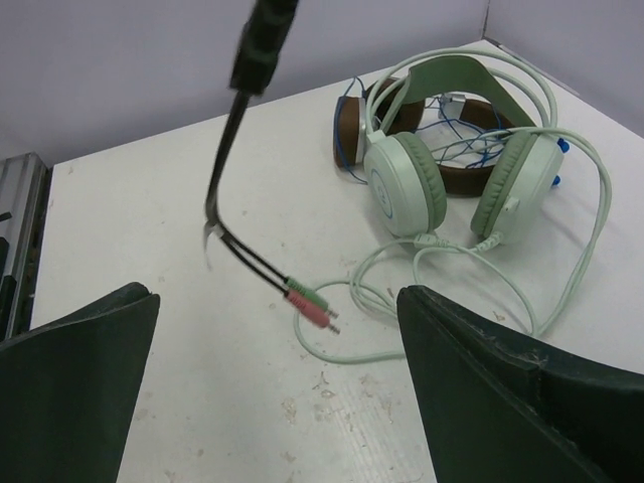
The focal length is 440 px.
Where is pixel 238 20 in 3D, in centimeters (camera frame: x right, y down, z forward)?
(-11.8, -31.2, 60.5)

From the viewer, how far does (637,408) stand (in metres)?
0.053

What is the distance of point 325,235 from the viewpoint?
0.468 meters

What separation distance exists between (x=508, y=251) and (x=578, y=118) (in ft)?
0.815

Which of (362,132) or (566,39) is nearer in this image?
(362,132)

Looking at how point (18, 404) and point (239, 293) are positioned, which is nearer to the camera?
point (18, 404)

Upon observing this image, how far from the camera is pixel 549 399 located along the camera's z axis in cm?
7.0

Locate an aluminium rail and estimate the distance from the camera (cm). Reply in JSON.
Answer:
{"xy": [13, 187], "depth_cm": 57.7}

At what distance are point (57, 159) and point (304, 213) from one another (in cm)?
43.4

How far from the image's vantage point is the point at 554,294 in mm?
397

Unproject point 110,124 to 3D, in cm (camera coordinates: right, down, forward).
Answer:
(-32.3, -17.9, 63.7)

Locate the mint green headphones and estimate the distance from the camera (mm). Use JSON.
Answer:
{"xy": [423, 181], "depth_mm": 383}

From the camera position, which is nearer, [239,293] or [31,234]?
[239,293]

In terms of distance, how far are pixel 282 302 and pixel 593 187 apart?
1.142 feet

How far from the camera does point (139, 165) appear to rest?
588 mm

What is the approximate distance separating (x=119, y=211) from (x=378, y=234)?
0.319 m

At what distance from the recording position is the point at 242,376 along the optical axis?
0.365 m

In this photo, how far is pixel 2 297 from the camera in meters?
0.443

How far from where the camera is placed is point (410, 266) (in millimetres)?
431
